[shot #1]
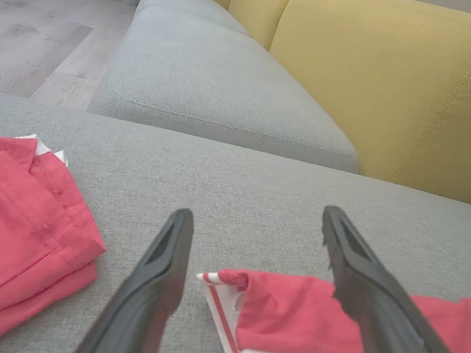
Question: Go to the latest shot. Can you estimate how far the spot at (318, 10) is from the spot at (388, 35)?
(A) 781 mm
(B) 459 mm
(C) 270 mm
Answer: B

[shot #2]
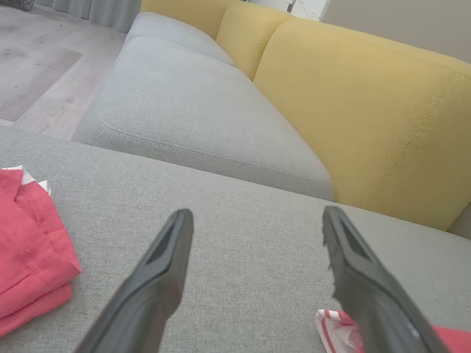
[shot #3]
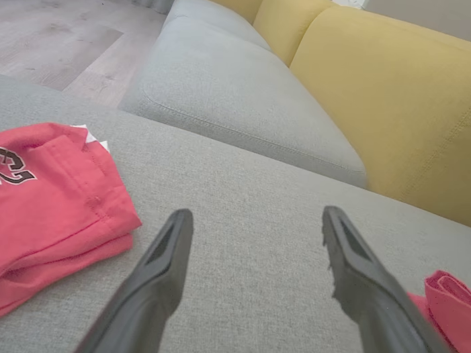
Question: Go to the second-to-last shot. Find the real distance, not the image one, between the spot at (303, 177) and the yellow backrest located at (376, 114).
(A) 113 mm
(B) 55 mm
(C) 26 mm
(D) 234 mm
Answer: D

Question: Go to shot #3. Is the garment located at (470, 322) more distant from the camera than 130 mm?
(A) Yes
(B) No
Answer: A

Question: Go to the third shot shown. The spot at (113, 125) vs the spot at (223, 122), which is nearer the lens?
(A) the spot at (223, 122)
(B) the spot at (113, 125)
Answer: B

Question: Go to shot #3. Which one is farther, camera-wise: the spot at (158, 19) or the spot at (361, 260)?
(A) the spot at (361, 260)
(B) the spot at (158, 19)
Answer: B

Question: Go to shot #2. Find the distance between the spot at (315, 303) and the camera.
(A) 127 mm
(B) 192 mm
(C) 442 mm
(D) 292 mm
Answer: D

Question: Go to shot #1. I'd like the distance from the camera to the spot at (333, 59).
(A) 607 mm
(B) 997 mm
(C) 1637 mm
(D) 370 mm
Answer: B

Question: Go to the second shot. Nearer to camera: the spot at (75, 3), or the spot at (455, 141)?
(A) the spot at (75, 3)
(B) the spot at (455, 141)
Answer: B

